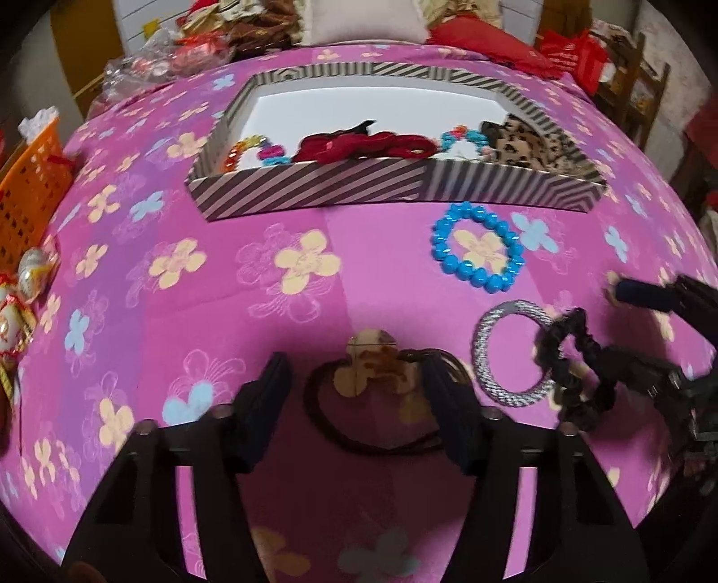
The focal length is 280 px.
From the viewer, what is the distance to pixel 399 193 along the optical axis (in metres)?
0.17

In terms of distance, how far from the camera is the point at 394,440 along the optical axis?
10.9 centimetres

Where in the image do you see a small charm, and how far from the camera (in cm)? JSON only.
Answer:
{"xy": [387, 362], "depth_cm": 12.2}

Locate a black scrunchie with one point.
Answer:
[574, 372]

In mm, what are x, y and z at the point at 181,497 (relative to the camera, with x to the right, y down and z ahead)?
(-87, 103, 89)

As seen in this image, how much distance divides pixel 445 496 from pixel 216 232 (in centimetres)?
20.1

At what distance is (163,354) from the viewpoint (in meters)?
0.13

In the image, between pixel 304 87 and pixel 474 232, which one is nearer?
pixel 474 232

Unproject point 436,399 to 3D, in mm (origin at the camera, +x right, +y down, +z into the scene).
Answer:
(30, 39, 93)

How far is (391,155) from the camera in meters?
0.14

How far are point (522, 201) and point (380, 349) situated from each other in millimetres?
157

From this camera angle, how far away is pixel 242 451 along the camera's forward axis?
6.3 cm

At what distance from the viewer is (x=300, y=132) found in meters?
0.22

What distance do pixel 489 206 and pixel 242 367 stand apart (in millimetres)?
189

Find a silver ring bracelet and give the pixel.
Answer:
[507,354]

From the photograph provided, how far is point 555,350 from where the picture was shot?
11.3cm

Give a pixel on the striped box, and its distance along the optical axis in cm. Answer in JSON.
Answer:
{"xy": [314, 184], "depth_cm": 15.3}

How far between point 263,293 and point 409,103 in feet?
0.86

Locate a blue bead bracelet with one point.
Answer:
(478, 253)

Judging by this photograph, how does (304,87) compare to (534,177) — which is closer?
(534,177)

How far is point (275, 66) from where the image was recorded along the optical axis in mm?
359

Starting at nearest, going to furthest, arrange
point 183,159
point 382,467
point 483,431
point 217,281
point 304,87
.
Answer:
point 483,431 → point 382,467 → point 217,281 → point 183,159 → point 304,87
